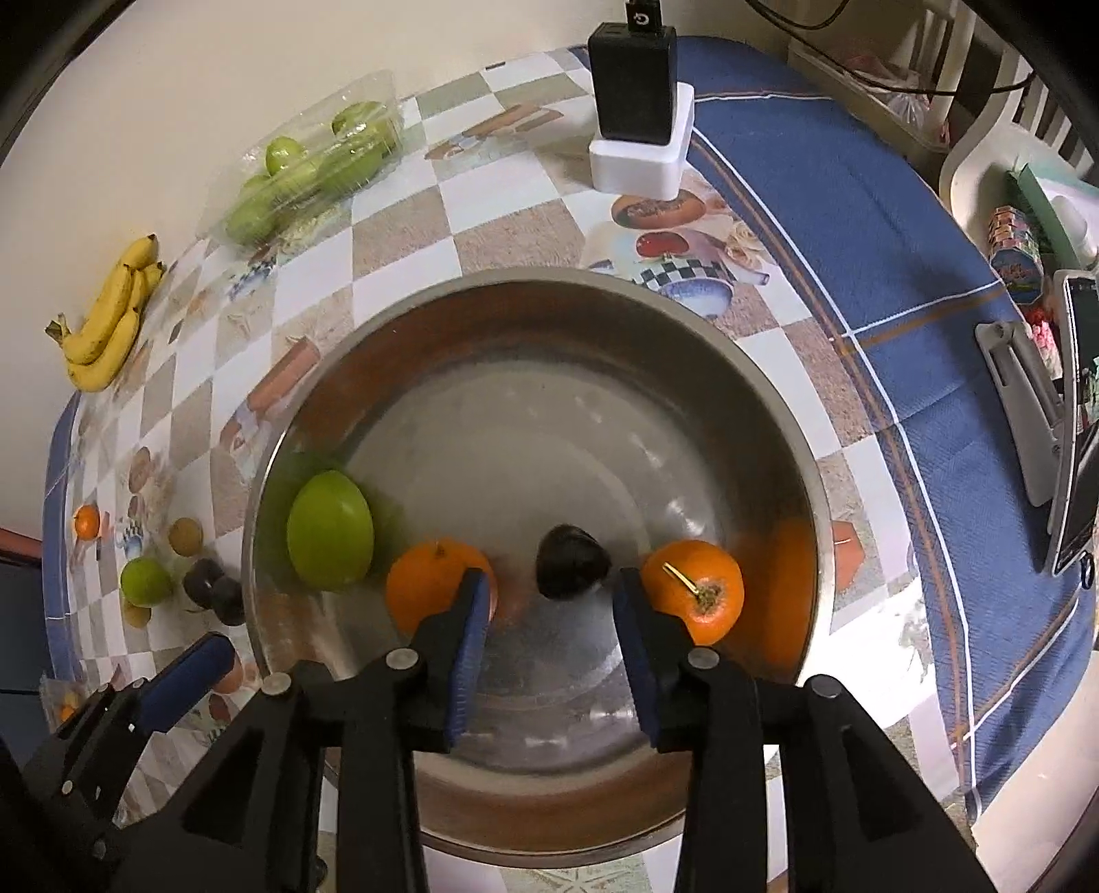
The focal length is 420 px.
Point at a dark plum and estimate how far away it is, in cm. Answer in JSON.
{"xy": [570, 560], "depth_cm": 14.8}
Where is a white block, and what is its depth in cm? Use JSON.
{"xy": [637, 170], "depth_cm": 17.8}
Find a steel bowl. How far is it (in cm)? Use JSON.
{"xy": [710, 401], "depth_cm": 14.7}
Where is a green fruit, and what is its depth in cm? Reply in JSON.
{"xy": [329, 529], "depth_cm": 15.1}
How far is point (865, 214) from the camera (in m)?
0.169
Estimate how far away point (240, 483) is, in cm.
20.4
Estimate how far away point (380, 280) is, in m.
0.214
